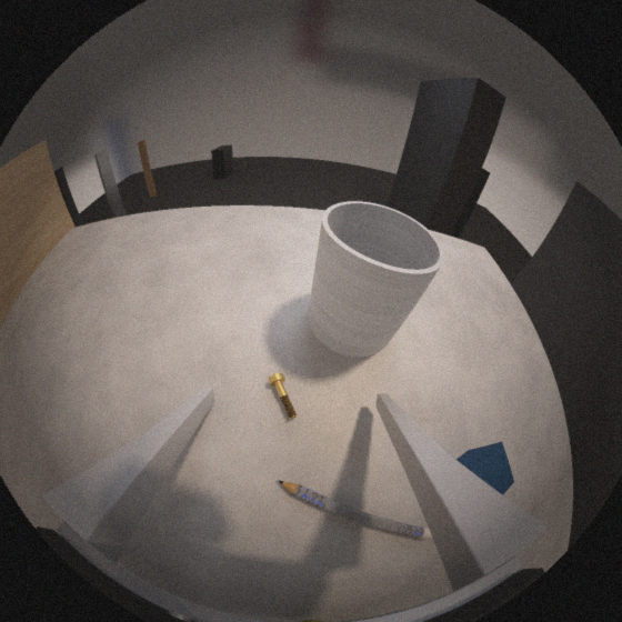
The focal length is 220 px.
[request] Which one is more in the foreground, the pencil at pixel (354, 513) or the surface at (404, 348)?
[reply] the pencil at pixel (354, 513)
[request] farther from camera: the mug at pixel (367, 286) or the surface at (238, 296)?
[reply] the surface at (238, 296)
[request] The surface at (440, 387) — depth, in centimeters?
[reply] 15.5cm
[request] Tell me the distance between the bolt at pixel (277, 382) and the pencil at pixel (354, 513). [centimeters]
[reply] 10.2cm
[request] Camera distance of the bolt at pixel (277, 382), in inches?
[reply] 5.5in
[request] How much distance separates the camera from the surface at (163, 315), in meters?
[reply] 0.170m
